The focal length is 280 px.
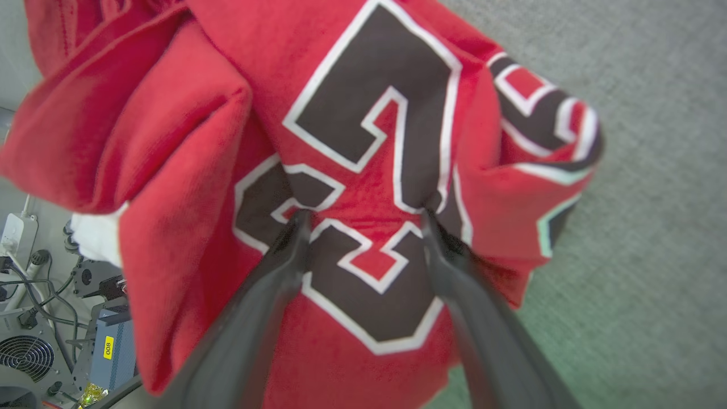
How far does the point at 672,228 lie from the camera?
0.231 feet

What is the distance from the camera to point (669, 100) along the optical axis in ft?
0.24

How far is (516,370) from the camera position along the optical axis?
0.06 m

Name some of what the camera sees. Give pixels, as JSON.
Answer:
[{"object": "garment", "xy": [364, 113]}]

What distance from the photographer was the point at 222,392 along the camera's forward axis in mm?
53
